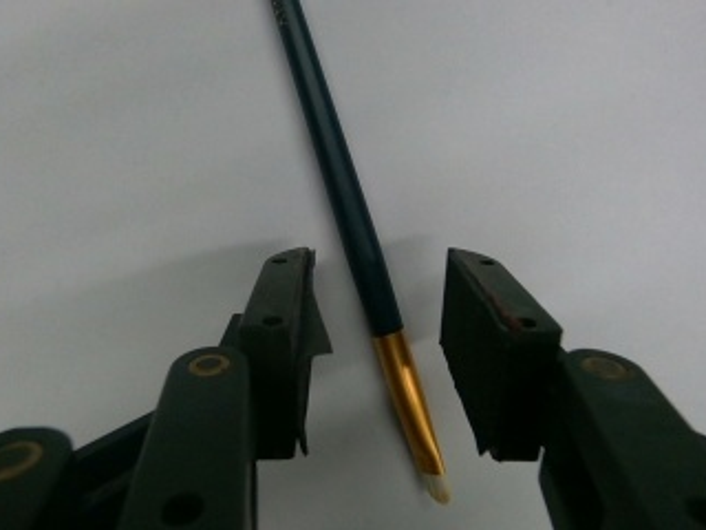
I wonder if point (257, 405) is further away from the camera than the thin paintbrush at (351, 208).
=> No.
